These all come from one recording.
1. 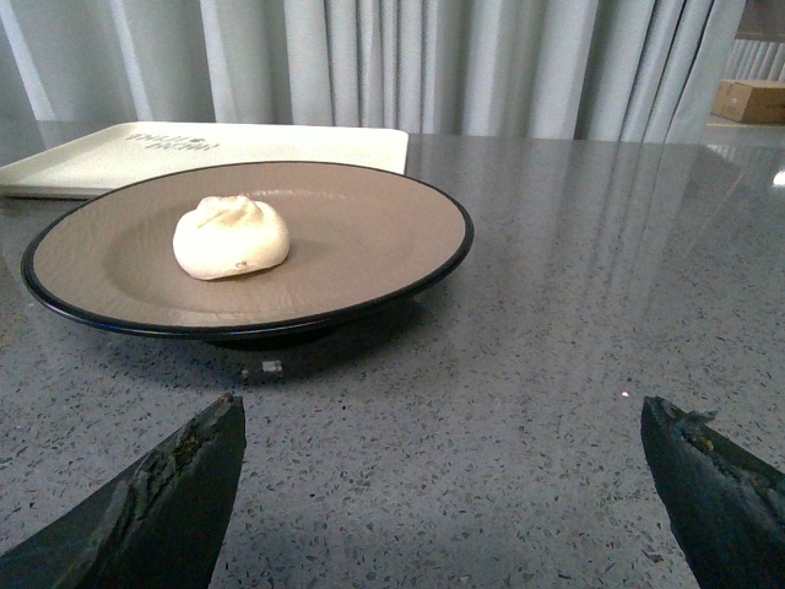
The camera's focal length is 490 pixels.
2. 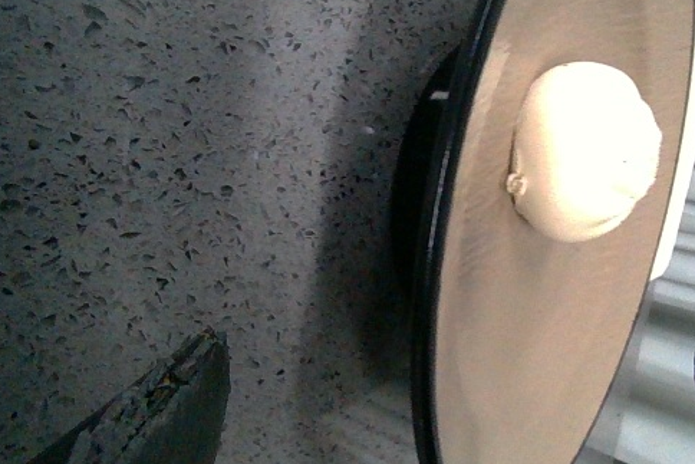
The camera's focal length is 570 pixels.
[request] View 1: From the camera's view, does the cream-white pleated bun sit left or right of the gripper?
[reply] left
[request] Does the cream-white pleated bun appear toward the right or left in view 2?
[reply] right
